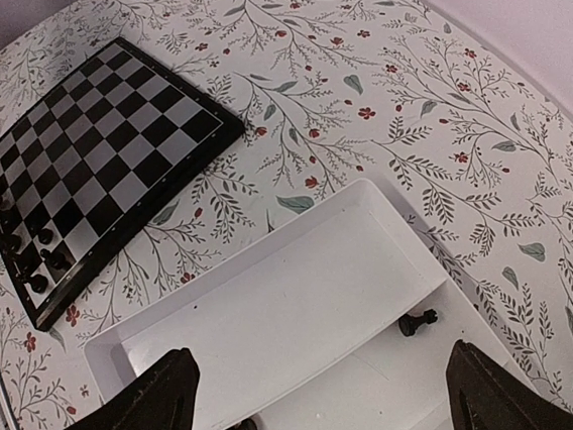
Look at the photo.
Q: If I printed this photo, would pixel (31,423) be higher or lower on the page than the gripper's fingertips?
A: lower
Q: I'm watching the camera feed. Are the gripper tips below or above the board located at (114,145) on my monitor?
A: below
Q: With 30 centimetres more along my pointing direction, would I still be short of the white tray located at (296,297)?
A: no
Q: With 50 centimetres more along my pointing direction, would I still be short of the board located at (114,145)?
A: no
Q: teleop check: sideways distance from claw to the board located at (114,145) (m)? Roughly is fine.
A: 0.21 metres left
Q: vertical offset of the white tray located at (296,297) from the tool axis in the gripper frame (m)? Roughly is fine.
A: 0.10 metres down
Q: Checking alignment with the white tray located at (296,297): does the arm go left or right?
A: left
